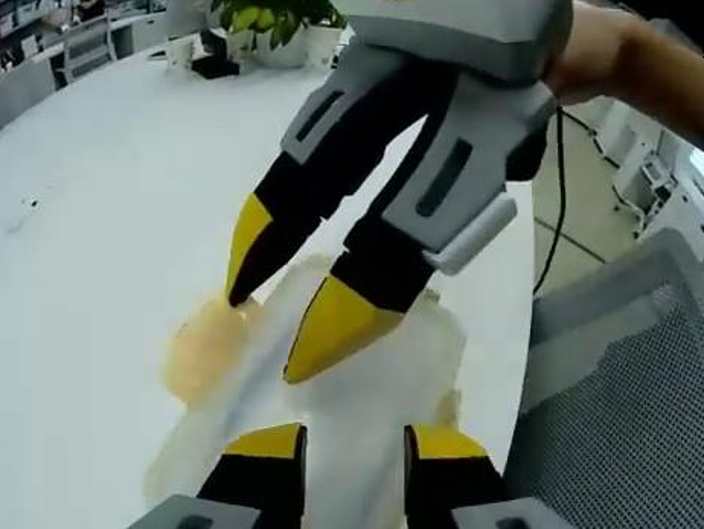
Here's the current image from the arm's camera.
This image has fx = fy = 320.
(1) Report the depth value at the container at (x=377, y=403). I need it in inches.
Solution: 8.2
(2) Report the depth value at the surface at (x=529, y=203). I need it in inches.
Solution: 16.3
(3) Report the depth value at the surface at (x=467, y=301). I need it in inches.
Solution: 11.0
